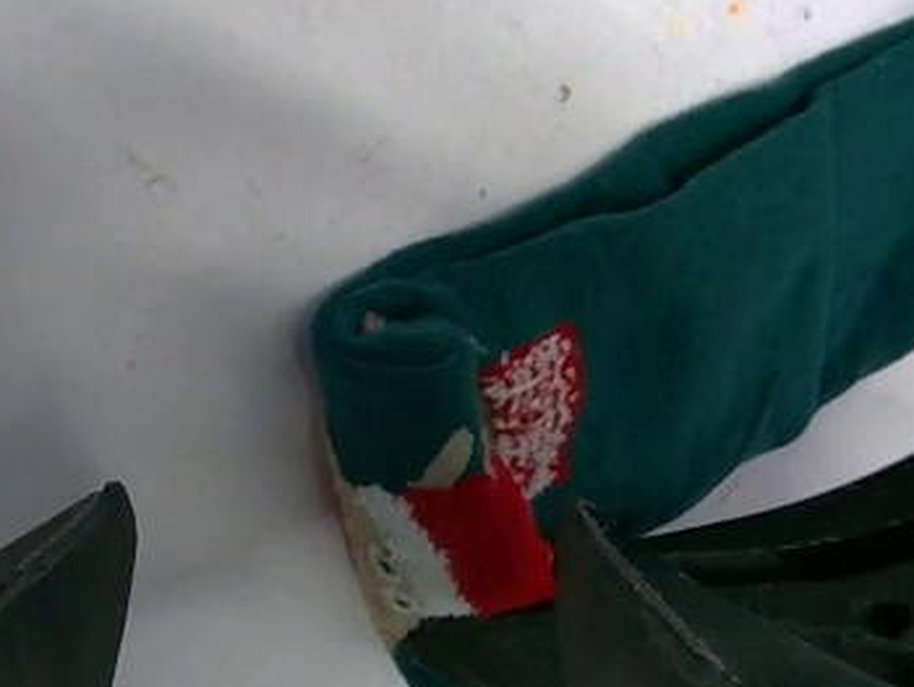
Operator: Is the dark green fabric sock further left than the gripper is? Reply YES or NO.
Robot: NO.
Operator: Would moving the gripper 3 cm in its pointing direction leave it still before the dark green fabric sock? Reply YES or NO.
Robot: YES.
